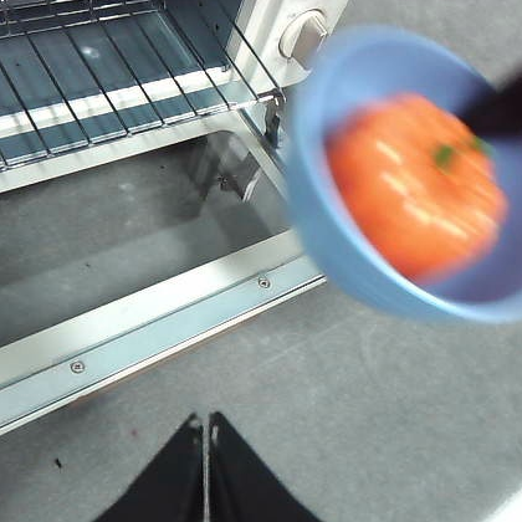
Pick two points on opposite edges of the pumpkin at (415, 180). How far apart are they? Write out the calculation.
Actual span ≈ 8.4 cm
Endpoints: (379, 102), (457, 269)
Span in pixels = √((457 − 379)² + (269 − 102)²) = 184 px
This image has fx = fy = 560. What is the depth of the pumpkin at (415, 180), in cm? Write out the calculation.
Depth = focal length × actual span ÷ span in pixels = 560 × 8.4 ÷ 184 = 25.6 cm
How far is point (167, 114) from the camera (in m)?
0.394
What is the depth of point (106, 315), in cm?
30.3
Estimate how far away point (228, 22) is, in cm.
36.9
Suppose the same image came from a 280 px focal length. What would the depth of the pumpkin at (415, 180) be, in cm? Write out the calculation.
Depth = focal length × actual span ÷ span in pixels = 280 × 8.4 ÷ 184 = 12.8 cm
